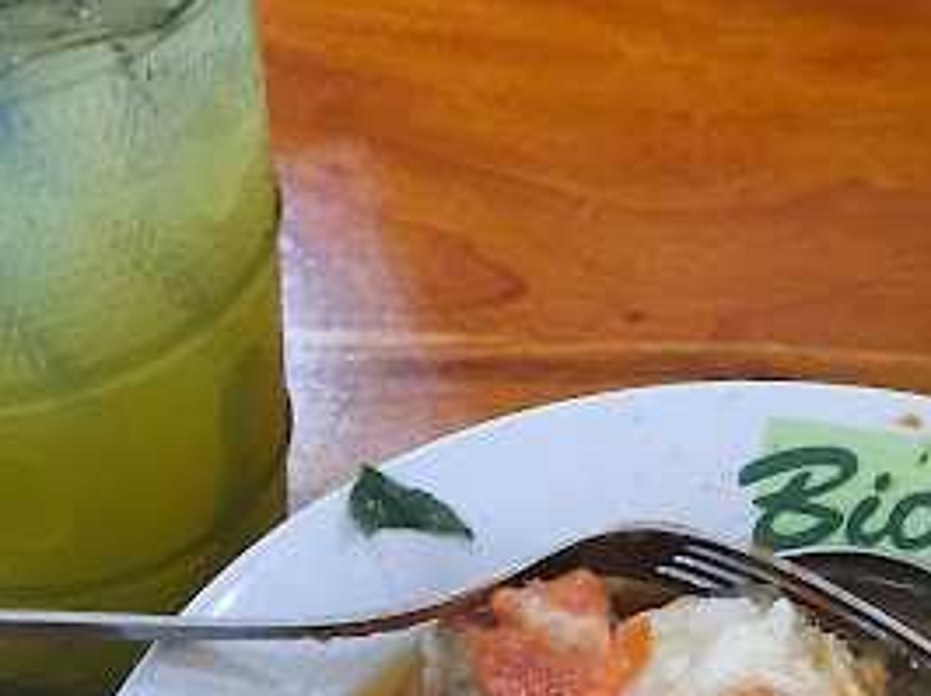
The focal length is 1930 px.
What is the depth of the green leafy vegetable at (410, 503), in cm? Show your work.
Endpoints: (350, 484), (469, 540)
Real size ~ 2.2 cm
Apparent size = sqrt((469 - 350)**2 + (540 - 484)**2) = 132 px
Distance = focal length * real size / apparent size = 1930 * 2.2 / 132 = 32.2 cm
